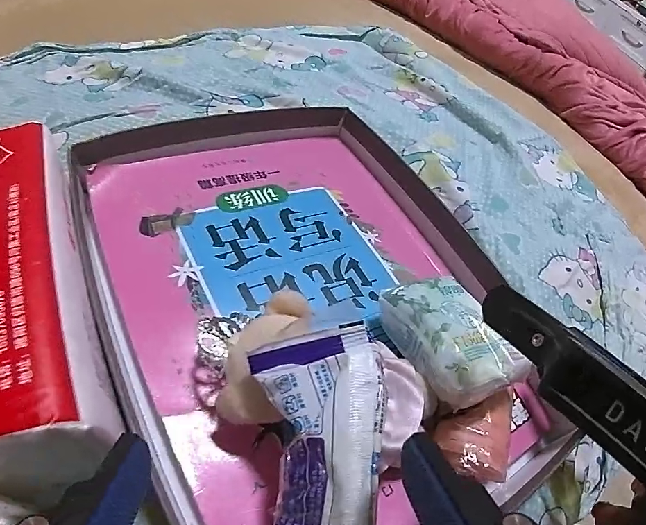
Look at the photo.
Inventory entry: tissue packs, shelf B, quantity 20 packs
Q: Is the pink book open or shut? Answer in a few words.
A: It is shut.
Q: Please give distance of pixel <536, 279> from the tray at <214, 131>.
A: 27.3 centimetres
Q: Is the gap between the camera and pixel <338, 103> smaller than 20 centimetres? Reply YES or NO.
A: NO
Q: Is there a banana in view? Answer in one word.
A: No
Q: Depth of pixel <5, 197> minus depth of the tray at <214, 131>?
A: -16.0 centimetres
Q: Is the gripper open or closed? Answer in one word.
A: Open
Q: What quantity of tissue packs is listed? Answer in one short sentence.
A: The listed quantity is 20 packs.
